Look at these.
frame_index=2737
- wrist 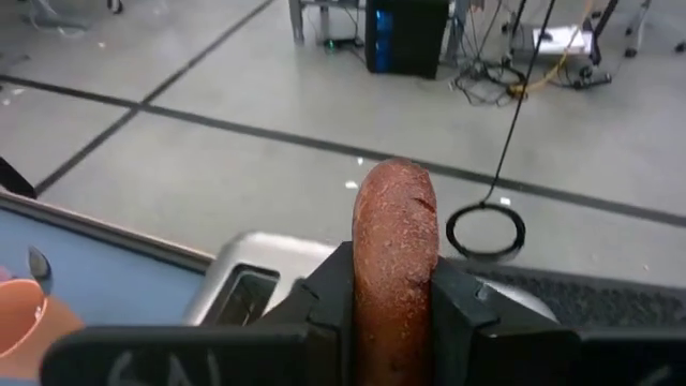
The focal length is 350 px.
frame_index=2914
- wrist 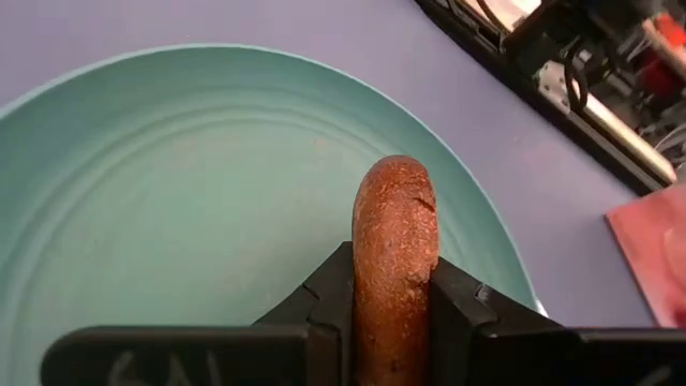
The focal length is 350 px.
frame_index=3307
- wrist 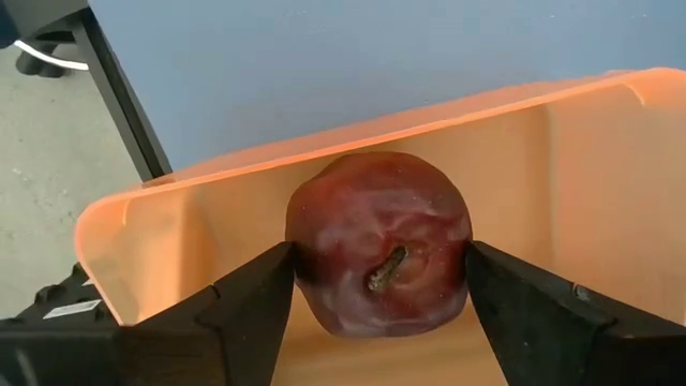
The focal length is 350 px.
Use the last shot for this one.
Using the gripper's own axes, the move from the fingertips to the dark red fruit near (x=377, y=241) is 1 millimeter to the left, 9 millimeters up and 10 millimeters back.
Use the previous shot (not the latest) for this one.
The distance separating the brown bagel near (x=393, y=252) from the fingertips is 26 millimeters.
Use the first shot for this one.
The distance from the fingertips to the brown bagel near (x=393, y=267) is 28 millimeters.
